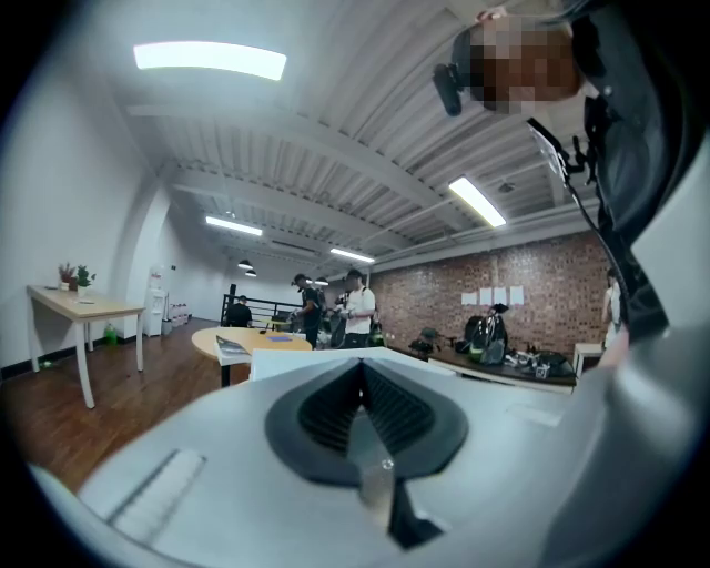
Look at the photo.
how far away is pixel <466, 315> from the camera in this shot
It's 261.4 centimetres away.
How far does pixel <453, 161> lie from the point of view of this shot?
Maybe 156.1 centimetres.
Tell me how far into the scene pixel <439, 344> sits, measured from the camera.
Somewhere near 291.0 centimetres.
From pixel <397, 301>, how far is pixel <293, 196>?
~331.7 centimetres
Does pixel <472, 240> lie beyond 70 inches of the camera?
Yep
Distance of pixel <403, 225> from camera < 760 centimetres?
Yep
